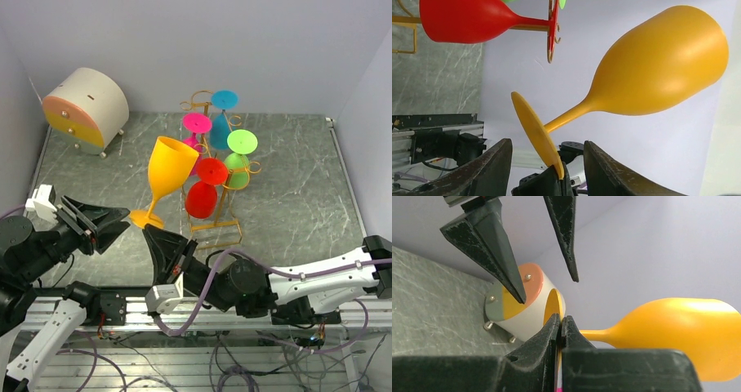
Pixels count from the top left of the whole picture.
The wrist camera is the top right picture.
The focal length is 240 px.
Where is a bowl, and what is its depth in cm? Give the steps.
Position in the image: (660, 63)
Edges: (529, 140), (717, 22)
Size in pixels = √((717 − 529)² + (140 − 22)²) = 222 px
Actual size ≈ 17.4 cm
Distance = focal length × actual size / size in pixels = 240 × 17.4 / 222 = 18.8 cm
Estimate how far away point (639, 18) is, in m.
0.847
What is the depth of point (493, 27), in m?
0.311
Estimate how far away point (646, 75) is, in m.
0.180
